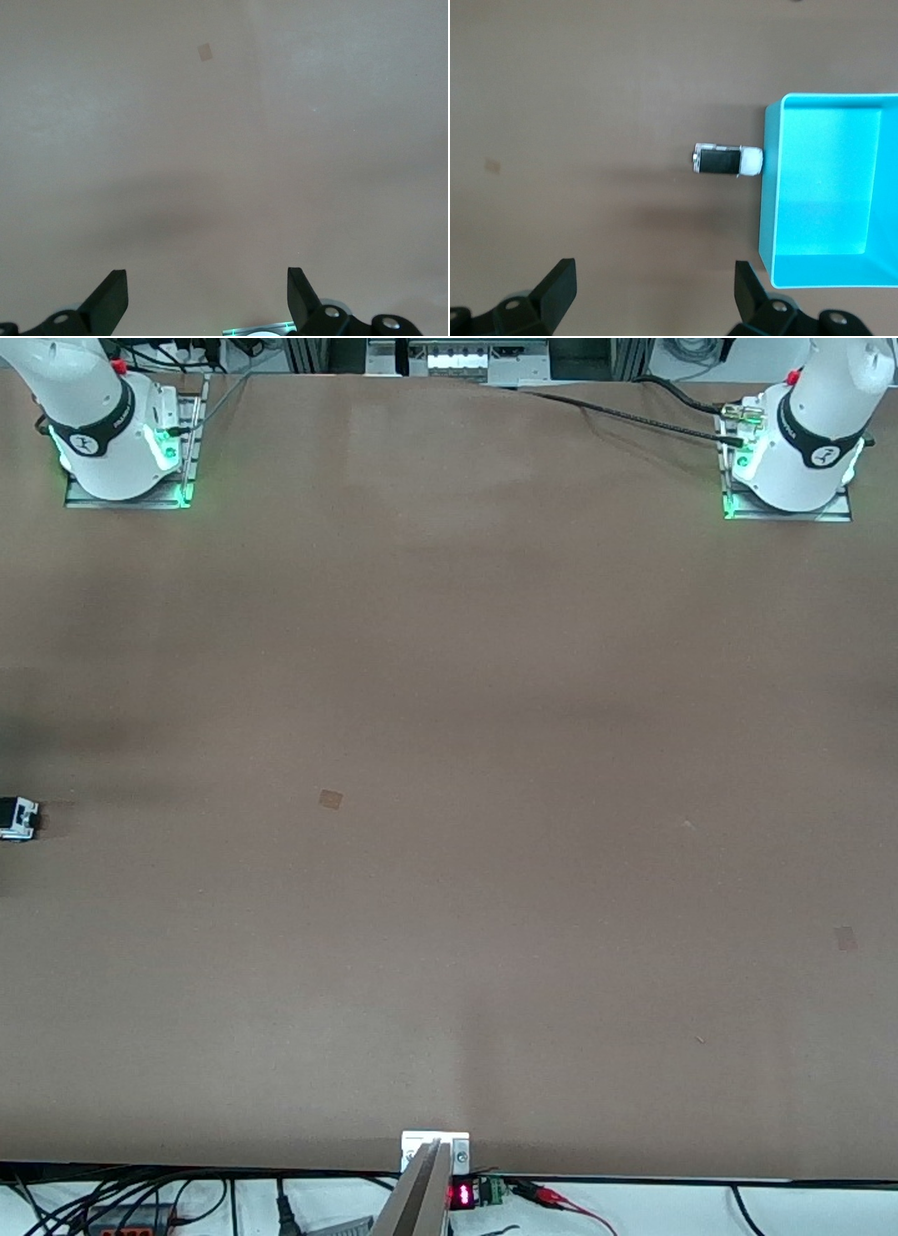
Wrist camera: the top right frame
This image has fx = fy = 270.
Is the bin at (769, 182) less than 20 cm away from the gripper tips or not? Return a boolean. False
